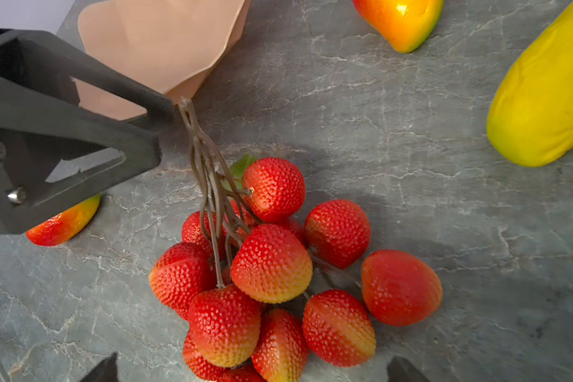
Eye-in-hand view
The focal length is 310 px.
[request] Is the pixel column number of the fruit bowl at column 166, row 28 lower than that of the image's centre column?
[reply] yes
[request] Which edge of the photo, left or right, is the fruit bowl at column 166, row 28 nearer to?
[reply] left
